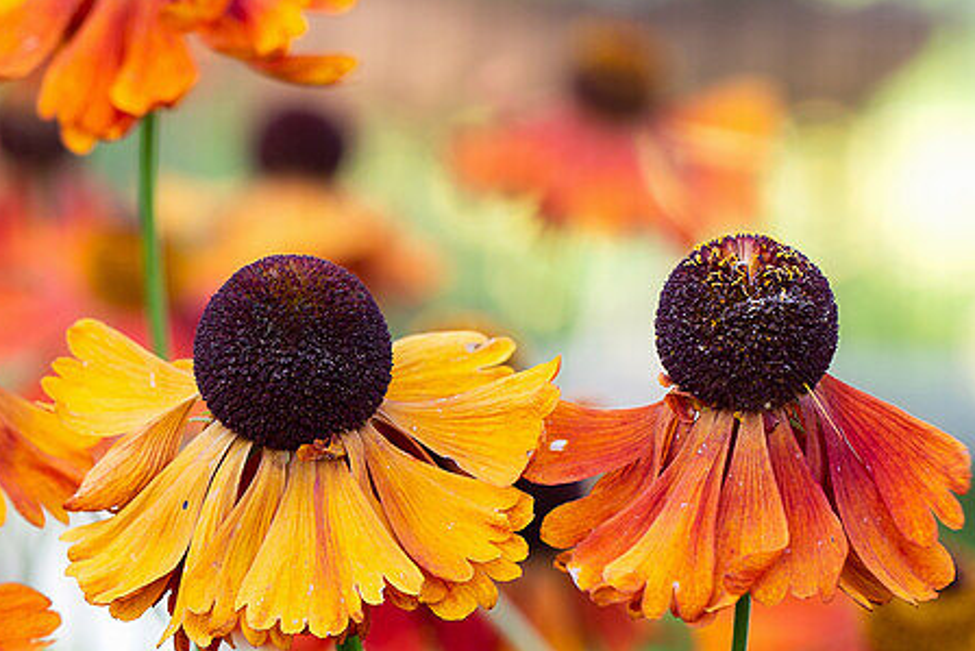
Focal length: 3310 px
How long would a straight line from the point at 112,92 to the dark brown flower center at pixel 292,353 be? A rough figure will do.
49 mm
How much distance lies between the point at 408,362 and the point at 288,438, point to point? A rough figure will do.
17 mm
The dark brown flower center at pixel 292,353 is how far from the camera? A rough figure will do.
309 mm
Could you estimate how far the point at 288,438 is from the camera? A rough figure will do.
311 mm
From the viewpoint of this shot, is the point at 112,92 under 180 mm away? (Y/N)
N
